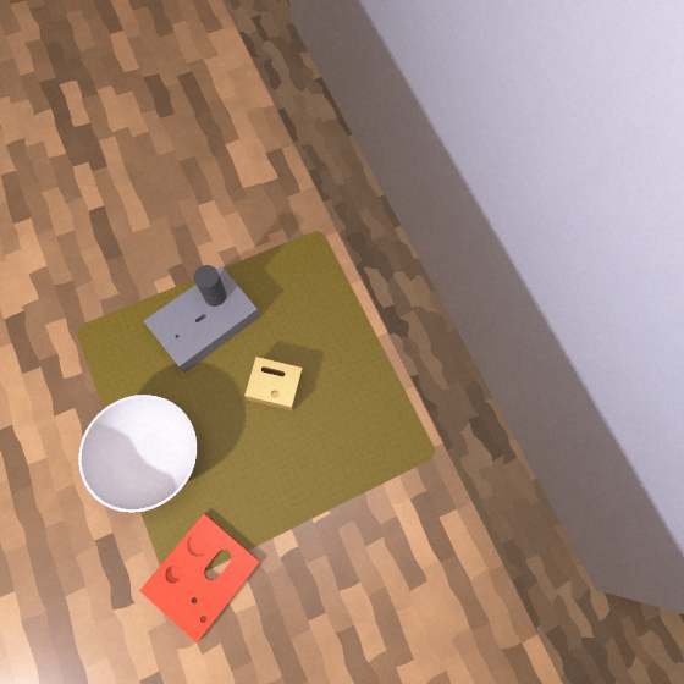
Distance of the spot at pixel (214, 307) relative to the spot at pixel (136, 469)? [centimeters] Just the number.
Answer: 23
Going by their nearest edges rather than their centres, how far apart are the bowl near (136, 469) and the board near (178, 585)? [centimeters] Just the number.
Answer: 4
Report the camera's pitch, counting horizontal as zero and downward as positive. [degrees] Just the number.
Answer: 73
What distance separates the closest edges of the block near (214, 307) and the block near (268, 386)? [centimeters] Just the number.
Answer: 5
